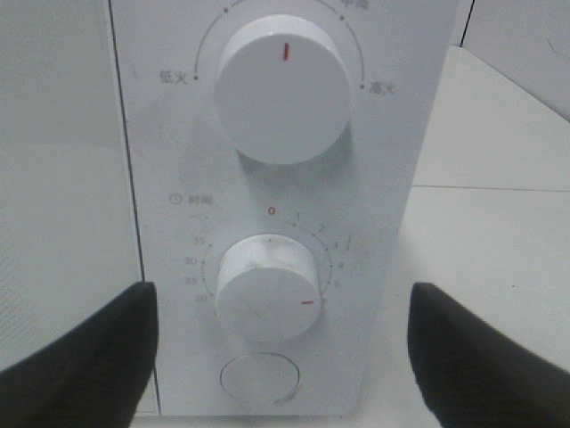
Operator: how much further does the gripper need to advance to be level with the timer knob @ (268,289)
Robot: about 2.8 centimetres
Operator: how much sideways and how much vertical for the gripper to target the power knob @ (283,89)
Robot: left 0.0 centimetres; up 5.7 centimetres
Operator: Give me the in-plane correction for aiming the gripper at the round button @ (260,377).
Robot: left 1.0 centimetres; down 7.5 centimetres
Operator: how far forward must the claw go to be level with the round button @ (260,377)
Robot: about 5.7 centimetres
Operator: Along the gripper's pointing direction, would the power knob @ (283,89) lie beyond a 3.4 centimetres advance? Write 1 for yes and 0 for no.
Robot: 0
